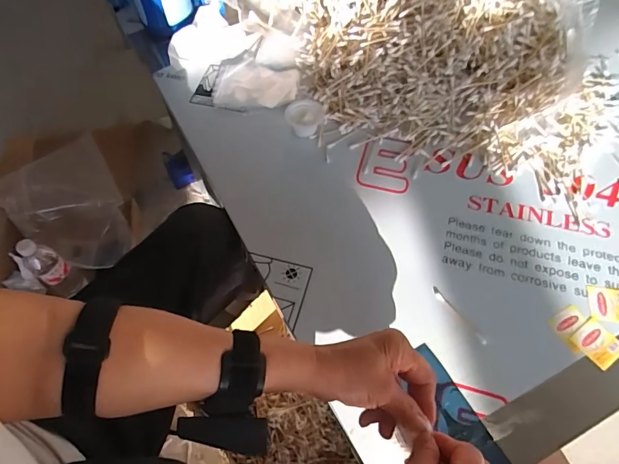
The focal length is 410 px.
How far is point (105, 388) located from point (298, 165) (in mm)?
396

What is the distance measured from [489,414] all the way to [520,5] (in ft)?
1.853

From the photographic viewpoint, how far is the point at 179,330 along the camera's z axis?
300 mm

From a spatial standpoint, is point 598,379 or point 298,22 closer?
point 598,379

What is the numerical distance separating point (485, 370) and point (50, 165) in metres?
1.060

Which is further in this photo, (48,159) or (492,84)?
(48,159)

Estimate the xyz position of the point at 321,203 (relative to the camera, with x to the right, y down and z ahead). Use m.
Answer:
(0.014, -0.038, 0.557)

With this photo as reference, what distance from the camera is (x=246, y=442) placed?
0.307 m

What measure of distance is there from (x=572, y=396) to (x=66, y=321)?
0.475m

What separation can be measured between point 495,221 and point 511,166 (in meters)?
0.089

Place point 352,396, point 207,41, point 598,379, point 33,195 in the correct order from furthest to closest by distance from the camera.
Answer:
point 33,195 > point 207,41 > point 598,379 > point 352,396

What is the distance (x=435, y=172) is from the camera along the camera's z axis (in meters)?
0.574

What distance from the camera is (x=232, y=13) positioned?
0.698 meters

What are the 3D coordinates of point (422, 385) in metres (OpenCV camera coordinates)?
(0.095, 0.132, 0.351)

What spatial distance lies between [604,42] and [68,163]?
113.8 cm

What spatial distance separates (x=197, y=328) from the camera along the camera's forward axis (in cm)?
31.0

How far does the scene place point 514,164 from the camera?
0.572m

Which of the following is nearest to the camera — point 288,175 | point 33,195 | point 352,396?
point 352,396

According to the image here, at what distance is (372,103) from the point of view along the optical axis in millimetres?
610

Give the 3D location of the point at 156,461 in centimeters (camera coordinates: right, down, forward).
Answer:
(-14.5, 21.6, 36.6)

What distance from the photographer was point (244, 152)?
1.984 ft

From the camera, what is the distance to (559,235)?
0.524 m

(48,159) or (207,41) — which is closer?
(207,41)
